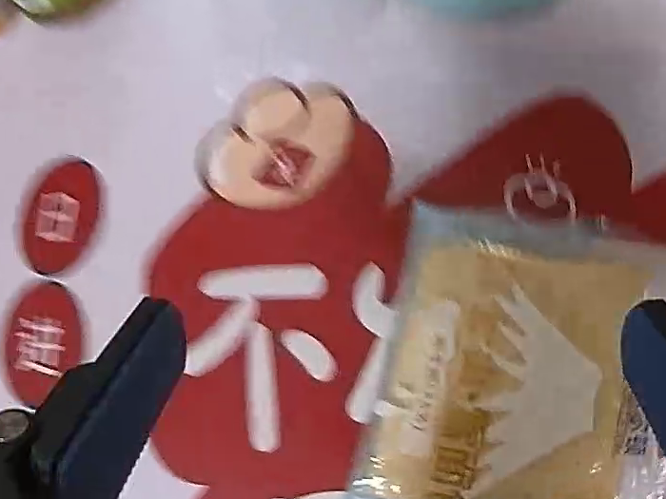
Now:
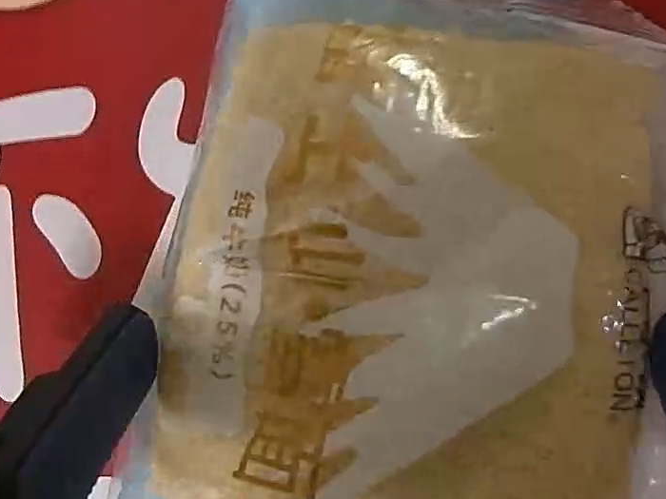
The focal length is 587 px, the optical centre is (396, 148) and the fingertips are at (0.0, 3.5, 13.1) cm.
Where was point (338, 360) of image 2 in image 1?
[482, 422]
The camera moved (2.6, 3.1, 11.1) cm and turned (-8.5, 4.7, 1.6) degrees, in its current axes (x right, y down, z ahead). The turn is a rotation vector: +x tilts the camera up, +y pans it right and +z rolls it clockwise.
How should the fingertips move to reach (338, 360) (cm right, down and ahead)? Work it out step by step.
In image 1: (482, 422)
Lens distortion: too large to triangulate
Depth ≈ 9.4 cm
Right of the camera ≈ -1.0 cm
Down from the camera ≈ 3.6 cm
From the fingertips = (right, down, depth) − fingertips = (-1.0, 3.6, 9.4) − (0.0, 3.5, 13.1) = (-1.0, 0.1, -3.7) cm
If I closed now, would that point be between the fingertips? maybe
